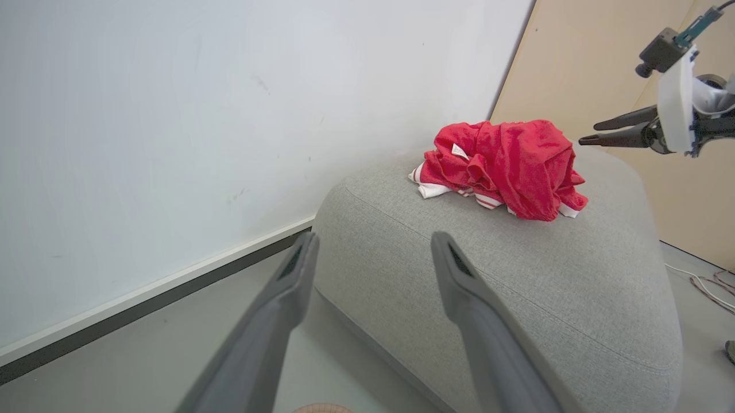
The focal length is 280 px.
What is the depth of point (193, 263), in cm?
59.8
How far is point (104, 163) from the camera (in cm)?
39.6
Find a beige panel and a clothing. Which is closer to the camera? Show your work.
Beige panel: pixel (603, 58), depth ≈ 112.8 cm
Clothing: pixel (506, 167), depth ≈ 39.1 cm
Comparison: 39.1 < 112.8
Answer: clothing
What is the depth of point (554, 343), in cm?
30.9
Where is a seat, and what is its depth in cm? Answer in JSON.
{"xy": [517, 287], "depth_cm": 34.1}
